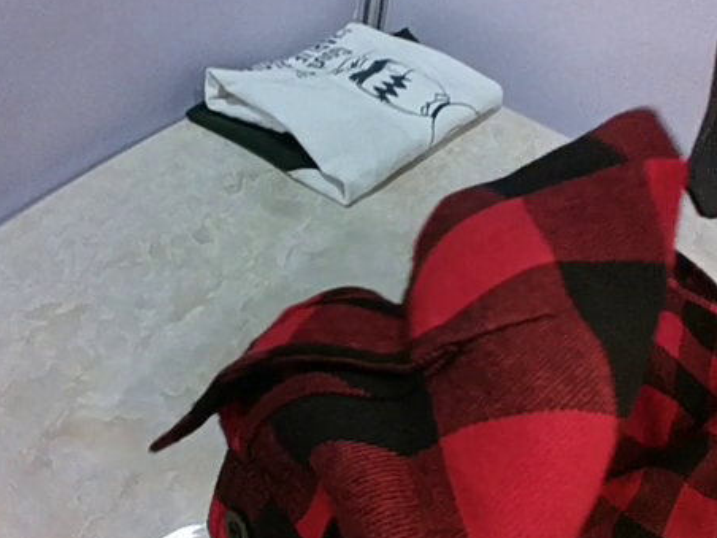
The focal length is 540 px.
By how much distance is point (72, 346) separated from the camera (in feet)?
1.042

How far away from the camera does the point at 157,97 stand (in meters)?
0.488

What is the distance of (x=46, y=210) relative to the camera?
40.1 cm

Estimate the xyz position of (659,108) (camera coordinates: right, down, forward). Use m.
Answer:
(0.356, -0.188, 0.551)

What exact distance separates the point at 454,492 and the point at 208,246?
34.6 centimetres

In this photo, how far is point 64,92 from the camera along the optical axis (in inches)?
15.59

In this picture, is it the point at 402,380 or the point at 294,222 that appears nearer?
the point at 402,380

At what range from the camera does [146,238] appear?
392 millimetres

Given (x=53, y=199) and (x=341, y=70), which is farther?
(x=341, y=70)

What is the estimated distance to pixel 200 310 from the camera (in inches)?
13.93

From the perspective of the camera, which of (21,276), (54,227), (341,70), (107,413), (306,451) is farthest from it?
(341,70)

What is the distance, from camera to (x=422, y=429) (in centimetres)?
8.9

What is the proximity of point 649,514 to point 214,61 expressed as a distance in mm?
554

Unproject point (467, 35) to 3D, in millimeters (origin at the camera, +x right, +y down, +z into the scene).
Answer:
(144, -307, 658)

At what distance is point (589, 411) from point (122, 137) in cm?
49.7

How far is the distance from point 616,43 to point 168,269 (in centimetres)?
53.6

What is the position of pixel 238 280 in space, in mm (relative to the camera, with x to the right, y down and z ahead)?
(-85, 8, 375)

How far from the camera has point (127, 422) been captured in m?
0.289

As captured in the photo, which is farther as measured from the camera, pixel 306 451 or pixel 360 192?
pixel 360 192

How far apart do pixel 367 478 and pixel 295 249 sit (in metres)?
0.330

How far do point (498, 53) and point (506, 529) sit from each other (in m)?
0.675

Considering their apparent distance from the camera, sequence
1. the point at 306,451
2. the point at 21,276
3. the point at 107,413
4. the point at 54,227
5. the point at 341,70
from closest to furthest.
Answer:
the point at 306,451 → the point at 107,413 → the point at 21,276 → the point at 54,227 → the point at 341,70

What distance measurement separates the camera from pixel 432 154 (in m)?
0.514
